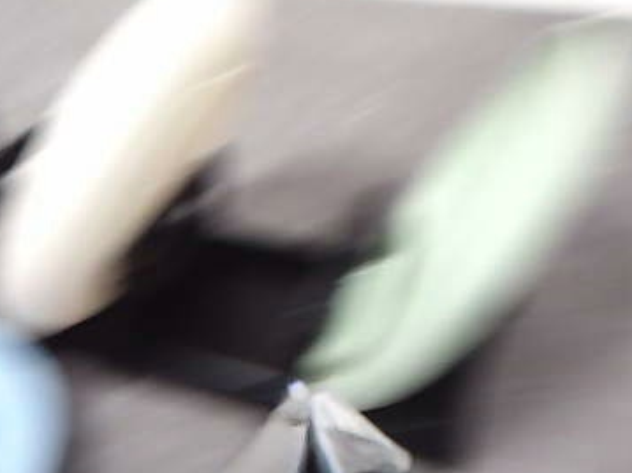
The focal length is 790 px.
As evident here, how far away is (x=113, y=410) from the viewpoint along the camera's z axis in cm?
39.6

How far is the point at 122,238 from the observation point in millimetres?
349

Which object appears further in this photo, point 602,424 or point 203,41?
point 602,424

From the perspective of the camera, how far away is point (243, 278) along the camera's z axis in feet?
1.500

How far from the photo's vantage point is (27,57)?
70.4 cm

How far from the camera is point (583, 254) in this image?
1.523ft

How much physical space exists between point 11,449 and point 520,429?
238 mm

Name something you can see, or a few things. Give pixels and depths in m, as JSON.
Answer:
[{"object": "plate rack", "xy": [176, 306], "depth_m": 0.433}]

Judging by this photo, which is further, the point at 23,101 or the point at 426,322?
the point at 23,101

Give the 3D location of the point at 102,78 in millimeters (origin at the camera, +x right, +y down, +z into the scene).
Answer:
(-79, -59, 298)

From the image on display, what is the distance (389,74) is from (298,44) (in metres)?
0.094

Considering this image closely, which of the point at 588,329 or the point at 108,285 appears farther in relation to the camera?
the point at 588,329

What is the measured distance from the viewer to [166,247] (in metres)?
0.440

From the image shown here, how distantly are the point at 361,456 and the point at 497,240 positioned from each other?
6.38 inches

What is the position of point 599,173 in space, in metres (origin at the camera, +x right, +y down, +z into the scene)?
(0.186, -0.042, 0.525)

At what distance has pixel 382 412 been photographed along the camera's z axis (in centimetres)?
35.7

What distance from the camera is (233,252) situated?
470 mm

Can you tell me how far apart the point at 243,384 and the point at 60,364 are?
0.107 m
